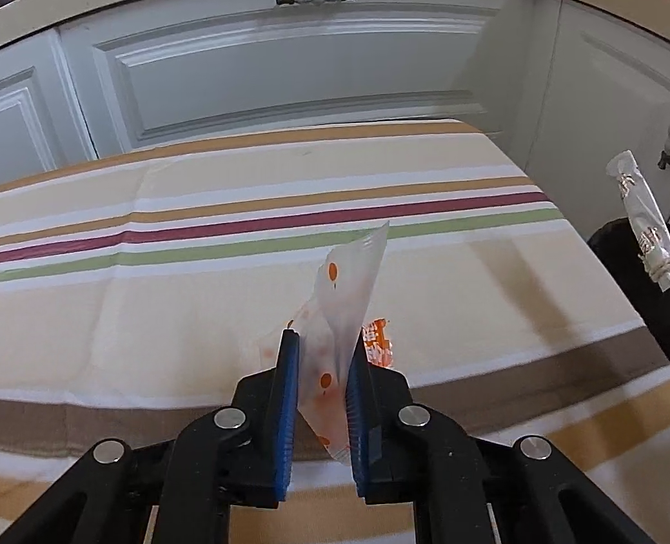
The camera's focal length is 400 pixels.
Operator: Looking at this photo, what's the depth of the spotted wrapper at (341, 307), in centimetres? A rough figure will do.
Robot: 11 centimetres
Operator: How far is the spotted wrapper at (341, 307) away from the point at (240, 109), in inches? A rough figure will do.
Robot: 22 inches
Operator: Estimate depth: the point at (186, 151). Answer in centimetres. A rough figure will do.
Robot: 30 centimetres
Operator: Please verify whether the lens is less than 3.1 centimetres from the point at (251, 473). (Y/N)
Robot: N
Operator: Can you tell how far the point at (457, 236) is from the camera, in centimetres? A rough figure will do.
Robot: 23 centimetres
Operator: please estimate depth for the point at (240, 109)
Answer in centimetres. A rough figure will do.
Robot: 58 centimetres
